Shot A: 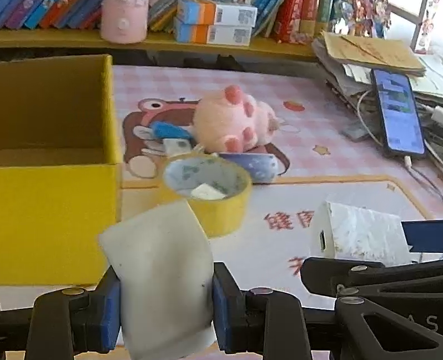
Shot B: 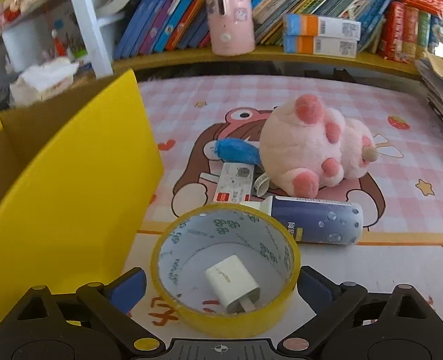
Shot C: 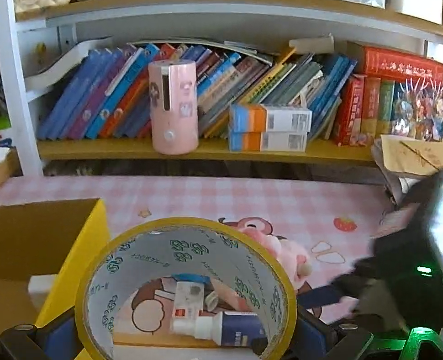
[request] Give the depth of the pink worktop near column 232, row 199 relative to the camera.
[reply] 55.3 cm
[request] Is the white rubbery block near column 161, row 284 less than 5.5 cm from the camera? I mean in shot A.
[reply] no
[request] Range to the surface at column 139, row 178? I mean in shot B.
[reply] 21.9 cm
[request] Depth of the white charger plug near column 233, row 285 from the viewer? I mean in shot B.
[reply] 14.4 cm
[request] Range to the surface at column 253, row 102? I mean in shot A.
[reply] 49.0 cm
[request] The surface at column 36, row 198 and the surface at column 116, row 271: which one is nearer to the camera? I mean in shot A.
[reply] the surface at column 116, row 271
